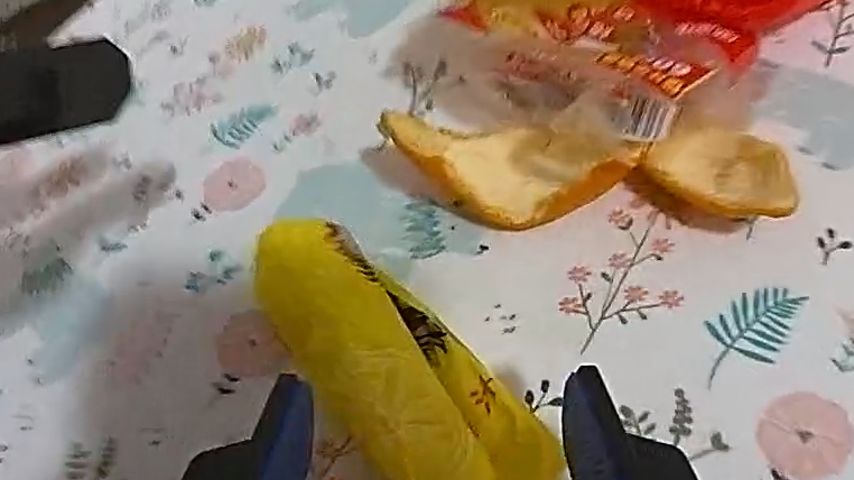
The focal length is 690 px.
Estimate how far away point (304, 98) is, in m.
0.239
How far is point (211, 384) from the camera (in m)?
0.173
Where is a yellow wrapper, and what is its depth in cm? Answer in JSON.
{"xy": [454, 441], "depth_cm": 12.8}
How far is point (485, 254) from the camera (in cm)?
18.1
